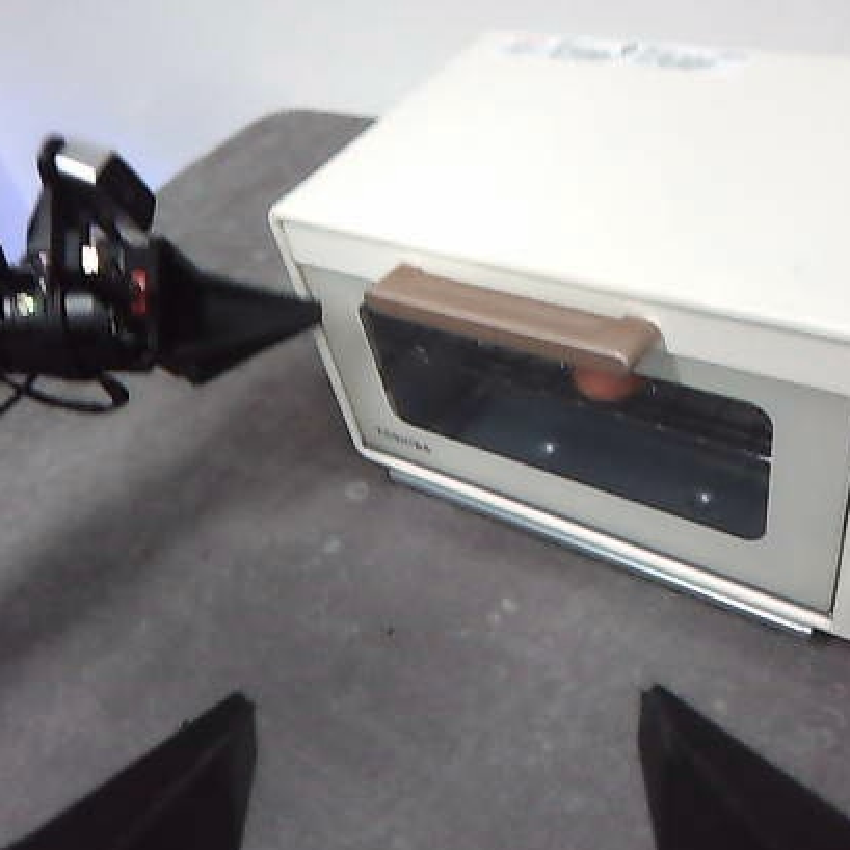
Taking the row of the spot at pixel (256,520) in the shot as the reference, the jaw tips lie below it.
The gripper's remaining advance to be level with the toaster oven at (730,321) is 24.8 centimeters.
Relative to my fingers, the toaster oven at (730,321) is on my right.
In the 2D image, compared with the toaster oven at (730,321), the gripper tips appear lower.
